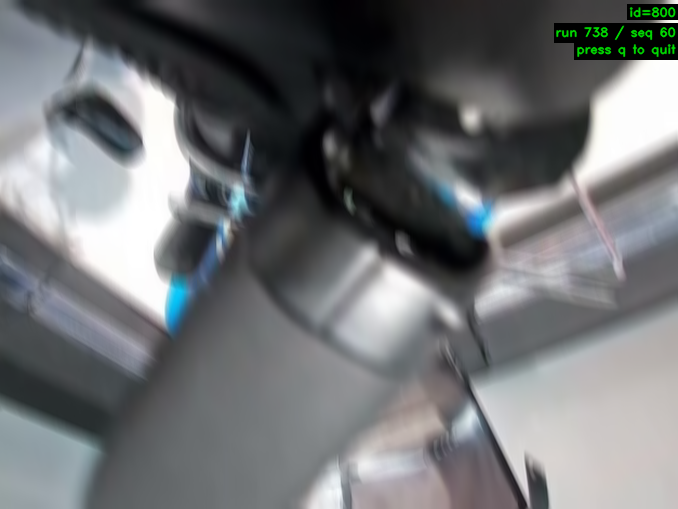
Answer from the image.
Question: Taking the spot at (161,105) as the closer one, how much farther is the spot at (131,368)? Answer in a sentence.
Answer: The extra depth of the spot at (131,368) over the spot at (161,105) is 5.7 inches.

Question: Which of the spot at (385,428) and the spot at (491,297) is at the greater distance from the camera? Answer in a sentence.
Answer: Between the spot at (491,297) and the spot at (385,428), the one that lies farther from the camera is the spot at (385,428).

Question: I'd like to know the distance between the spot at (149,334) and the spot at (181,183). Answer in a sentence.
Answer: In the real scene, the spot at (149,334) and the spot at (181,183) are separated by 13.4 inches, point to point.

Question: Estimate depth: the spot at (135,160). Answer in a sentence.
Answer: Looking through the camera, the spot at (135,160) is about 20.3 inches away.

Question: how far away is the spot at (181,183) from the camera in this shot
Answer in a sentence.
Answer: The range from the camera to the spot at (181,183) is 21.5 inches.

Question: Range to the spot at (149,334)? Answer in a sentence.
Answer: The z-distance from the camera to the spot at (149,334) is 26.7 inches.

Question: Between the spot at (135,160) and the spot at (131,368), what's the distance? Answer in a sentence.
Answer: The real-world distance between the spot at (135,160) and the spot at (131,368) is approximately 15.3 inches.

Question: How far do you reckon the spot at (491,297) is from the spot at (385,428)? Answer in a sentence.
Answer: Taking depth into account, the spot at (491,297) and the spot at (385,428) are 19.8 inches apart.

